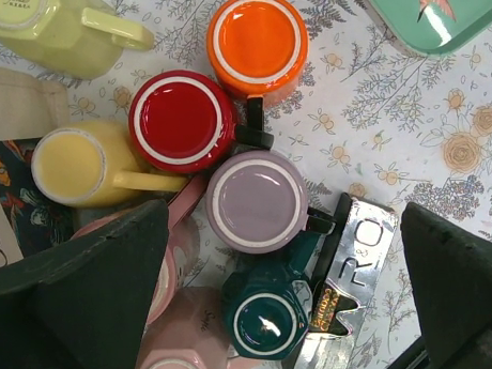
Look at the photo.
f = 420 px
Q1. To set a block down between the yellow mug seen at column 87, row 165 and the orange mug seen at column 258, row 44 in the image, which side of the yellow mug seen at column 87, row 165 should it go on, right or left?
A1. Right

Q2. If the arm swaps the places of the pale yellow-green mug seen at column 34, row 8 and the silver packet seen at column 346, row 275, which way does the pale yellow-green mug seen at column 34, row 8 travel in the image, right or left?
A2. Right

Q3. Suppose the yellow mug seen at column 87, row 165 gets towed away from the orange mug seen at column 258, row 44. Which side of the yellow mug seen at column 87, row 165 is at the back, right or left?
A3. Right

Q4. Reading the photo as a north-up map, which of the silver packet seen at column 346, row 275 or the orange mug seen at column 258, row 44 would you reach first when walking in from its northern edge?
A4. The orange mug

Q5. If someone said the camera shows the pale yellow-green mug seen at column 34, row 8 on the gripper's left, would you agree or disagree?
A5. Agree

